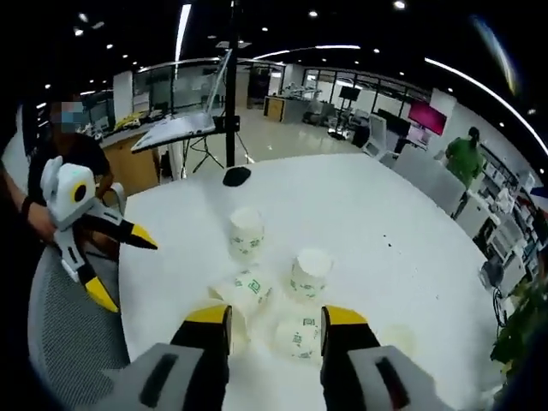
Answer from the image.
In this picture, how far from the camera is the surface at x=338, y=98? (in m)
Around 4.348 meters.
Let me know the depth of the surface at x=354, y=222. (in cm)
Around 44.7 centimeters.
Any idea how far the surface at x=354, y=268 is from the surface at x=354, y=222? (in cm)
Around 15.2 centimeters.
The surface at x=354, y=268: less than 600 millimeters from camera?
Yes.
